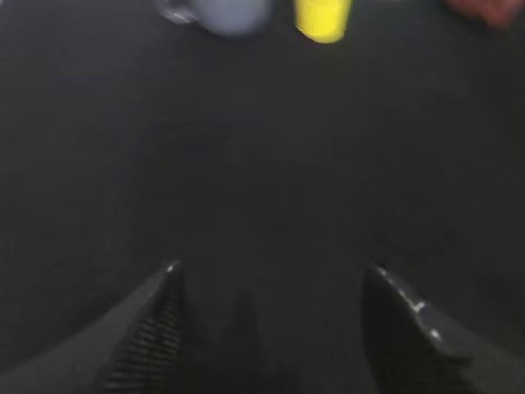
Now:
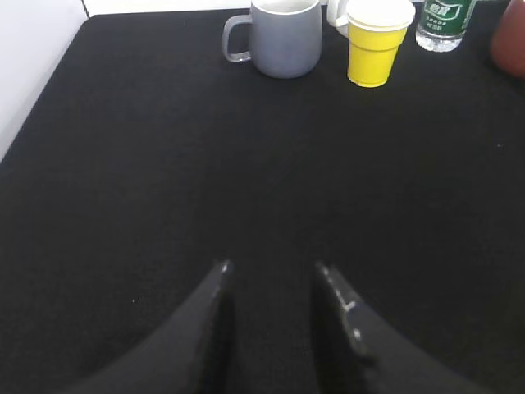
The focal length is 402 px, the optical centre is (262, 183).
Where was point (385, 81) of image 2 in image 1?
[342, 35]
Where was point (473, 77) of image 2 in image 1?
[431, 22]
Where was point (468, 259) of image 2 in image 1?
[433, 220]
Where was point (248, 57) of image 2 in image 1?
[190, 13]
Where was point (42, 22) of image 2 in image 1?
out of view
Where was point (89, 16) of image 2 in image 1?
out of view
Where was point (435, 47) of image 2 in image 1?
out of view
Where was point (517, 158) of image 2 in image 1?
[478, 107]
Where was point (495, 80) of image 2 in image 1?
[453, 23]
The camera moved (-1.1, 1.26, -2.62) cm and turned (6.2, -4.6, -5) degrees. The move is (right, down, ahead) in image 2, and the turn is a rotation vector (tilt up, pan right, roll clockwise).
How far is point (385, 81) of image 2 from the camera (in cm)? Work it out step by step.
In image 1: (342, 35)
Lens distortion: small
With the camera's turn undone = (342, 35) rotated by (-6.2, 4.6, 5) degrees = (384, 89)
Disparity in y = 89 - 81 = 8 px, too small to triangulate
Depth ≈ 46.0 cm
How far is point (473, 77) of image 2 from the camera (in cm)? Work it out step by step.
In image 1: (431, 22)
Lens distortion: small
With the camera's turn undone = (431, 22) rotated by (-6.2, 4.6, 5) degrees = (475, 82)
Disparity in y = 82 - 77 = 5 px, too small to triangulate
Depth ≈ 46.2 cm
